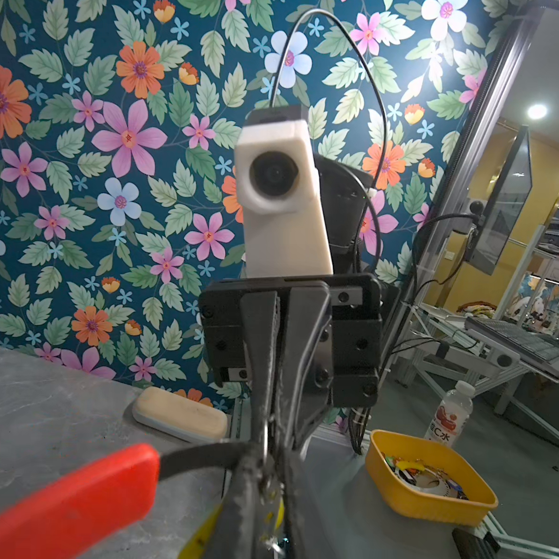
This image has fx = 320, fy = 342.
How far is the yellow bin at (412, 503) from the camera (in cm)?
63.0
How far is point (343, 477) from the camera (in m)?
0.639
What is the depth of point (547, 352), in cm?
56.1
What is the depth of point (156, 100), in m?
0.618
